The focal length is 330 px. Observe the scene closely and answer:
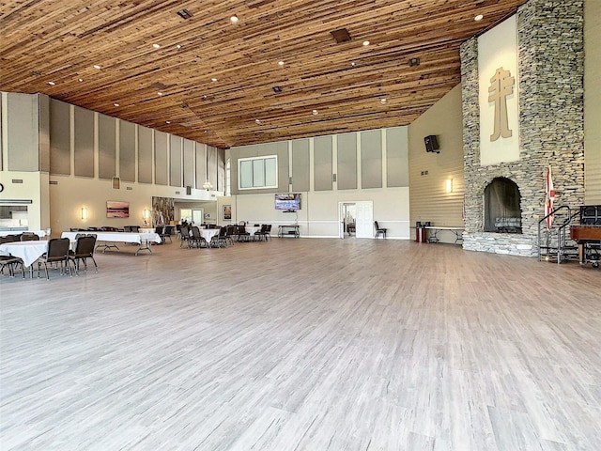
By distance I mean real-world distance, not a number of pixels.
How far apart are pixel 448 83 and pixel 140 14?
967cm

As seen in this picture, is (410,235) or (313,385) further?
(410,235)

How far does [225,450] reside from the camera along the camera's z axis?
156cm

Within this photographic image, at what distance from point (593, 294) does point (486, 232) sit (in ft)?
17.9

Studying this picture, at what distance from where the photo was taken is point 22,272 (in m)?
6.86

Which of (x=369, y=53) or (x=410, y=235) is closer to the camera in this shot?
(x=369, y=53)

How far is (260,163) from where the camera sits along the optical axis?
18906 millimetres

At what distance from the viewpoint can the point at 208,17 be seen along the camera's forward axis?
306 inches

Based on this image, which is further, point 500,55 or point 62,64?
point 62,64

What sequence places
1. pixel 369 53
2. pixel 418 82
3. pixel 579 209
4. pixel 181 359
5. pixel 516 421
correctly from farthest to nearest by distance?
pixel 418 82 → pixel 369 53 → pixel 579 209 → pixel 181 359 → pixel 516 421

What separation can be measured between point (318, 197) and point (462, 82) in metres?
8.84

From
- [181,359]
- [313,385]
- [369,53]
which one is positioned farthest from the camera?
[369,53]

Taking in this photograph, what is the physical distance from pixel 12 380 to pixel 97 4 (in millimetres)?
8161

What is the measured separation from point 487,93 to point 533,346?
8654mm

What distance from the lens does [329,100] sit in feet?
42.7

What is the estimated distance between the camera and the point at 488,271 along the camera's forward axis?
21.3ft

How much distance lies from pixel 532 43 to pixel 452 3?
229 cm

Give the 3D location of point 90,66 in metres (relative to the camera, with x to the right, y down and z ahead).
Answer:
(-6.57, -4.98, 10.38)

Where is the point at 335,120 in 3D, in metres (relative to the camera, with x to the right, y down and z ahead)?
(1.62, -4.83, 15.28)

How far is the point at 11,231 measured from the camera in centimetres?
1262

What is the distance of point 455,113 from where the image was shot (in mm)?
11906

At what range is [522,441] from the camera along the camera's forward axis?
1607 millimetres

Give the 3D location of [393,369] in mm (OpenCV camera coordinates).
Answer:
(672, 1037, 2385)
